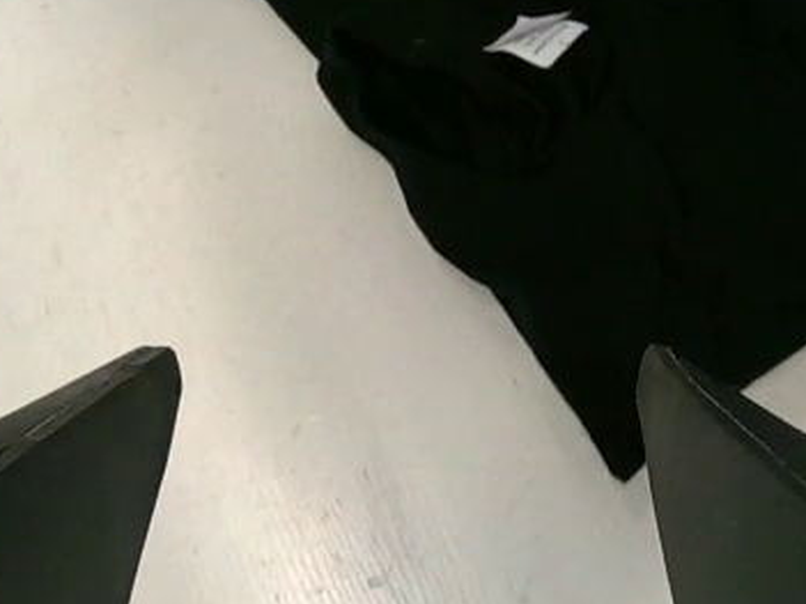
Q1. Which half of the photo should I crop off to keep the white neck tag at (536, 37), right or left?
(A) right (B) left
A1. B

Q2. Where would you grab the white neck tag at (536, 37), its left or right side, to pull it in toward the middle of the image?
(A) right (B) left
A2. B

